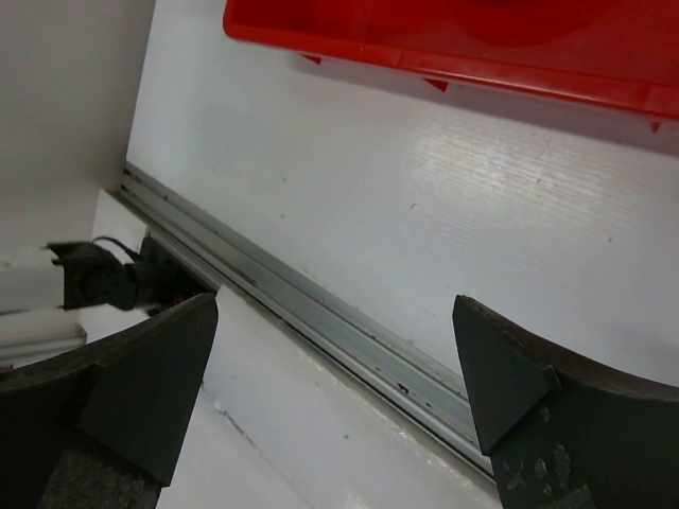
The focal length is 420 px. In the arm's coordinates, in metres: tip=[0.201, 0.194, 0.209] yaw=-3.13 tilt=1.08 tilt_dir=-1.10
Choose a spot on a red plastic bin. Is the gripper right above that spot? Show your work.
Red plastic bin: pixel (607, 53)
Going straight down, the gripper lands at: (514, 288)
Gap right in the image ≈ 0.061 m
Gap up in the image ≈ 0.149 m
Image right, in the arm's axes = (cos(yaw), sin(yaw)) = (cos(-3.13), sin(-3.13)) = (-1.000, -0.012)
Image up, in the arm's axes = (-sin(yaw), cos(yaw)) = (0.012, -1.000)
Move = gap right × image right + gap up × image up = 0.061 × (-1.000, -0.012) + 0.149 × (0.012, -1.000) = (-0.059, -0.150) m
New position = tip + move = (0.201, 0.194) + (-0.059, -0.150) = (0.142, 0.044) m
Length of the move = √((-0.059)² + (-0.150)²) = 0.161 m
Lined up (within 0.02 m)? 0.161 ≥ 0.02, so no
